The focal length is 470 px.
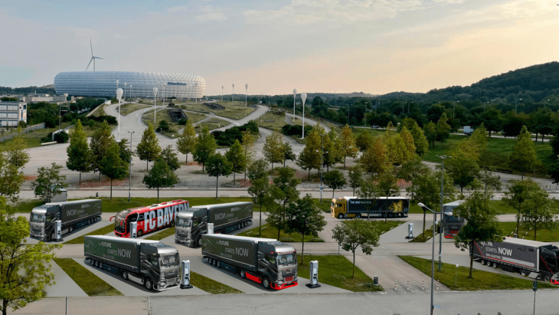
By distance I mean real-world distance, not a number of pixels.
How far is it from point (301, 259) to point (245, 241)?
7076 mm

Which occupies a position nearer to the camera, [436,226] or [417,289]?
[417,289]

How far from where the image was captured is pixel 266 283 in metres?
32.1

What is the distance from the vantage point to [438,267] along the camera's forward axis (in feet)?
123

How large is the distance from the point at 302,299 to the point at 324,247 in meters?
12.7

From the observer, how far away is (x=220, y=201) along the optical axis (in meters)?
59.5

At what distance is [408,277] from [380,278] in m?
2.29

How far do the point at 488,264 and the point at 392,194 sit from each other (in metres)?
17.2

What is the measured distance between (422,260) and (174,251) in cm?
2058

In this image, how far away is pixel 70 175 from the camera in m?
73.0

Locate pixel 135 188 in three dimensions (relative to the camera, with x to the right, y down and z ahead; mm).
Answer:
(-20342, 4317, 66750)

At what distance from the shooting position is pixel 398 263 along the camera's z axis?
127 ft

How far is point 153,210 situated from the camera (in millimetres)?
45094

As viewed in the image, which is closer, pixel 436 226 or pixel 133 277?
pixel 133 277

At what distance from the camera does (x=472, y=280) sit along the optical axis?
3509 cm

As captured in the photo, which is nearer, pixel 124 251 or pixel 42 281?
pixel 42 281

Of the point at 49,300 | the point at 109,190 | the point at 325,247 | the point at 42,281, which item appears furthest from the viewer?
the point at 109,190

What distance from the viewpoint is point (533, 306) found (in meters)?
30.2

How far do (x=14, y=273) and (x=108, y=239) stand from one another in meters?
11.9

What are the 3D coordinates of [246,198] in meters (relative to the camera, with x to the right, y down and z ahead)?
(-4.37, 5.33, 62.16)

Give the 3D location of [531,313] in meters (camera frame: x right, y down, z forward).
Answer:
(15.44, 9.59, 29.08)

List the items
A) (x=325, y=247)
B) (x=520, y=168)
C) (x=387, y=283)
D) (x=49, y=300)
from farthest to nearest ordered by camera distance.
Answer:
(x=520, y=168) → (x=325, y=247) → (x=387, y=283) → (x=49, y=300)

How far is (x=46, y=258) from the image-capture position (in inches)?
846
